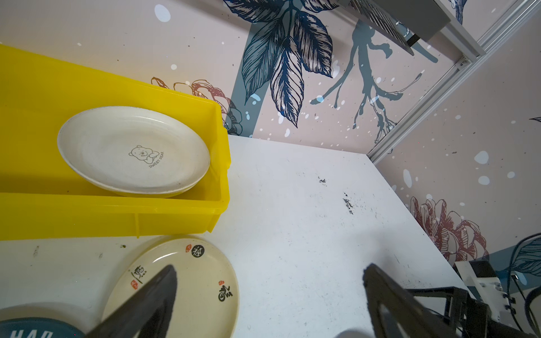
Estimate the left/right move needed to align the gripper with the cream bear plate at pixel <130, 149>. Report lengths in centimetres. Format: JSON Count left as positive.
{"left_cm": 22.0}
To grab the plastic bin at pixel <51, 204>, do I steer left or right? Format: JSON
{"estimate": "left"}
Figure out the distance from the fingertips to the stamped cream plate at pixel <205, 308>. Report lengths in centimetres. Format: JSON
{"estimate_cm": 22.1}
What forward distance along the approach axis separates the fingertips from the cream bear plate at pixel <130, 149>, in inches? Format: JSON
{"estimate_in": 8.9}
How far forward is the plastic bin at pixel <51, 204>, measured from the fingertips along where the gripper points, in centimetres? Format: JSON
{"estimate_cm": 8.8}
